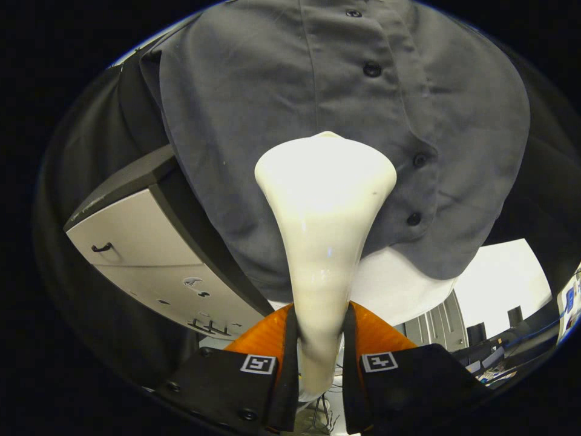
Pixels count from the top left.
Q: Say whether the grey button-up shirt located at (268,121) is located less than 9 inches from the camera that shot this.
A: Yes.
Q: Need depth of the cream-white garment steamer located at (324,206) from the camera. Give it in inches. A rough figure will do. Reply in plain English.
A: The scene depth at the cream-white garment steamer located at (324,206) is 5 inches.
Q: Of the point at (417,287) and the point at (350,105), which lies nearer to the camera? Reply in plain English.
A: When the point at (417,287) and the point at (350,105) are compared by distance to the camera, the closer is the point at (350,105).
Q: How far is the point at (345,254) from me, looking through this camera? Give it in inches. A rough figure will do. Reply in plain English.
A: The camera sees the point at (345,254) at a depth of 5 inches.
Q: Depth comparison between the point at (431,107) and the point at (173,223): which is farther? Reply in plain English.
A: Between the point at (431,107) and the point at (173,223), the object deeper in the scene is the point at (173,223).
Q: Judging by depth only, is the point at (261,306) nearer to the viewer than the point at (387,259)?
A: No.
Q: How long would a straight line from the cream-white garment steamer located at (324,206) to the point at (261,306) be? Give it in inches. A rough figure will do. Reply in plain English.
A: From the cream-white garment steamer located at (324,206) to the point at (261,306) it is 17 inches.
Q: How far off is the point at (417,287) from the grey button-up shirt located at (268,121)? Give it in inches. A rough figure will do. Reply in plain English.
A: Measured point to point, the grey button-up shirt located at (268,121) and the point at (417,287) are 13 inches apart.
